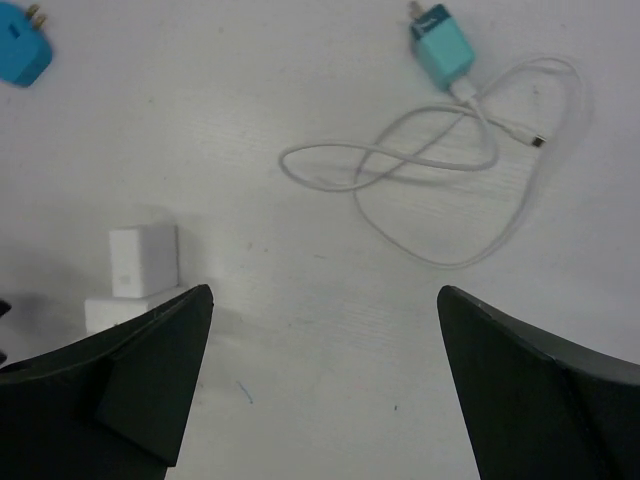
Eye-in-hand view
From the camera's perspective, if the gripper moves sideways to knock the white charger block seen at (143, 249) aside, is the gripper side closest to the white charger block seen at (143, 249) its right or left? left
Turning the photo 90 degrees so its left edge becomes the bottom, would the teal plug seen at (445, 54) be above or below the gripper? above
When passing the white charger block seen at (143, 249) over to the teal plug, does the object travel rightward in the photo? yes
If you scatter-plot the objects' pixel coordinates on matplotlib's default y-up axes without inverting them, which of the teal plug or the white charger block seen at (143, 249) is plotted higher? the white charger block
